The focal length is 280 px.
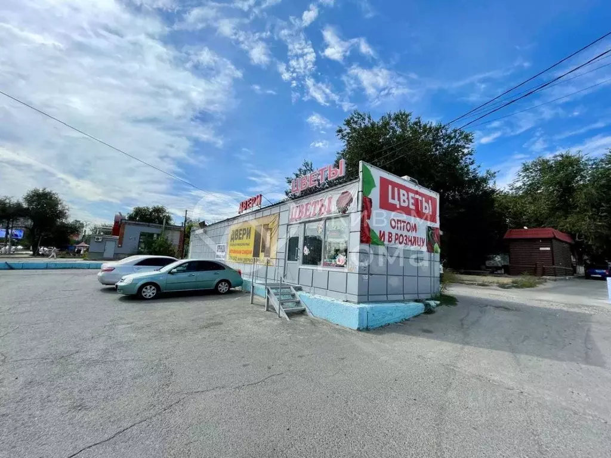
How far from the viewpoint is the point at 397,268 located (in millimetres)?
8133

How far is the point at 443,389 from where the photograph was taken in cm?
378

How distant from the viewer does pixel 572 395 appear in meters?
3.68

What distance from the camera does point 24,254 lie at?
3941 centimetres

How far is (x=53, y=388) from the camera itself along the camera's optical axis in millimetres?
3479

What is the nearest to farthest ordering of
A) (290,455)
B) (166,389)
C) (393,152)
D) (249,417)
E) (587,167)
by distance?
(290,455), (249,417), (166,389), (393,152), (587,167)

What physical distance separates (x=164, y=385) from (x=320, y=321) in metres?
4.46

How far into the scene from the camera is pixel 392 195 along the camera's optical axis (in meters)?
8.30

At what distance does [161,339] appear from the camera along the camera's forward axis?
216 inches

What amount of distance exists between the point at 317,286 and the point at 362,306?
1.97 m

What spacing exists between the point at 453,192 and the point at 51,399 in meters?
28.4

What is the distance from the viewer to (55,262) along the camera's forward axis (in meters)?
22.4

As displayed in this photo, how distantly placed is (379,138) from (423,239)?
1508 cm

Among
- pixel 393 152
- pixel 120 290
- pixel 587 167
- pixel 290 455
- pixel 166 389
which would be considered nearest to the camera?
pixel 290 455

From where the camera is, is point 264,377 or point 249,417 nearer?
point 249,417

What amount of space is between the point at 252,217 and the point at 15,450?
1099 centimetres

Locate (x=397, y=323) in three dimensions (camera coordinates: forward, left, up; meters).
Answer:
(7.27, -2.43, -2.49)

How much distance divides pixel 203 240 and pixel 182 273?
29.9 feet

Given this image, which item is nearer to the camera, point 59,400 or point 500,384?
point 59,400

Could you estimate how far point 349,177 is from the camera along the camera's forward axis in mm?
23578

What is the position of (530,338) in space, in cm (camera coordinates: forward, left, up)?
(610, -496, -242)

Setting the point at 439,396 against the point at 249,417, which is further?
the point at 439,396

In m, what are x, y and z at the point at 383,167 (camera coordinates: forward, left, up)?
(22.53, -6.40, 5.04)
